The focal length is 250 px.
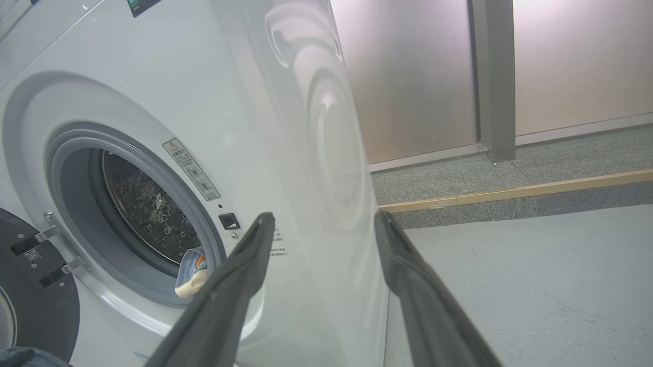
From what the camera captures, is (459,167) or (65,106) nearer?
(65,106)

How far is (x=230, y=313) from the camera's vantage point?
68 millimetres

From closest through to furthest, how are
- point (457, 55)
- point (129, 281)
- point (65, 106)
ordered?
point (65, 106)
point (129, 281)
point (457, 55)

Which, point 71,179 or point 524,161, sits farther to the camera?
point 524,161

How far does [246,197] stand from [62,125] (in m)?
0.295

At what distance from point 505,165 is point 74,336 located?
4.435 feet

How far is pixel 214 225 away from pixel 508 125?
1074mm

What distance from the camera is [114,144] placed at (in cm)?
31.2

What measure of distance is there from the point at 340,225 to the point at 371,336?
0.834 ft

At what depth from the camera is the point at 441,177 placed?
103.1 cm

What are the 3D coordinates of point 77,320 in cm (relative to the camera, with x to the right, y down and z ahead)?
(-49.0, 27.5, 47.3)

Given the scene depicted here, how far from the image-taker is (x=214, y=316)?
0.208ft

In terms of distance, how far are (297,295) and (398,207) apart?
2.266 feet

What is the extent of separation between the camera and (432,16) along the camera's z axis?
0.910 metres

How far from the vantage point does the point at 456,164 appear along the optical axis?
1079mm

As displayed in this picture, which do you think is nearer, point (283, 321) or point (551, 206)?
point (283, 321)

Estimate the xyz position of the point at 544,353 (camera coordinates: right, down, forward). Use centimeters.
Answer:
(44.1, 34.4, 47.7)

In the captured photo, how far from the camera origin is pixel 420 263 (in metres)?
0.080

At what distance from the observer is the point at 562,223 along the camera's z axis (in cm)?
77.0

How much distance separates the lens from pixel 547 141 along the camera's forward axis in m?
0.979

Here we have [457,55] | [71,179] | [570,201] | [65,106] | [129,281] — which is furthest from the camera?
[457,55]

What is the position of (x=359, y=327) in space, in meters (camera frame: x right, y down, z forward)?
(0.059, 0.245, 0.420)

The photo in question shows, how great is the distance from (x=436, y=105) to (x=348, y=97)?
0.644 metres
